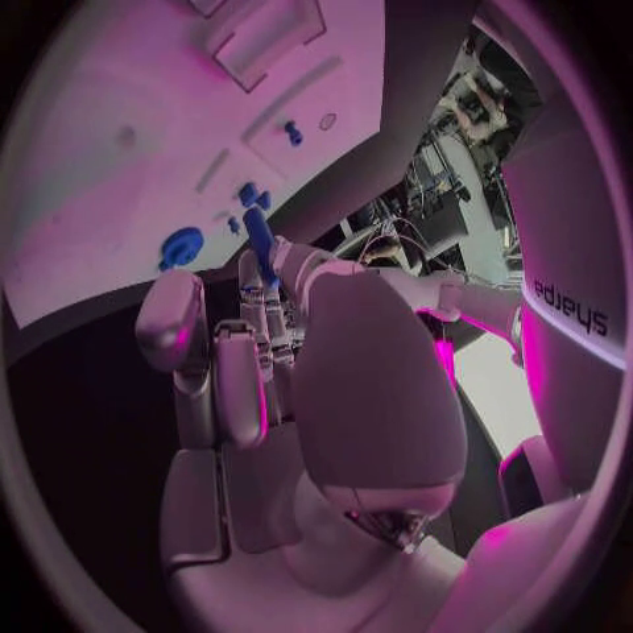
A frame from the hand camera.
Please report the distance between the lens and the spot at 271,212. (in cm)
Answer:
about 30.9 centimeters
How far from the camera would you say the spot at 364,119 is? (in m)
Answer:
about 0.186 meters
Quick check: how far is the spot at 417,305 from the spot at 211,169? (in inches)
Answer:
about 18.6 inches
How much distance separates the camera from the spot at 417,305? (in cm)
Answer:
about 41.3 centimeters
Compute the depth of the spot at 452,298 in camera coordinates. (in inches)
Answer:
about 15.8 inches
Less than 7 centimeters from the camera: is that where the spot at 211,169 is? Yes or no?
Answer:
no
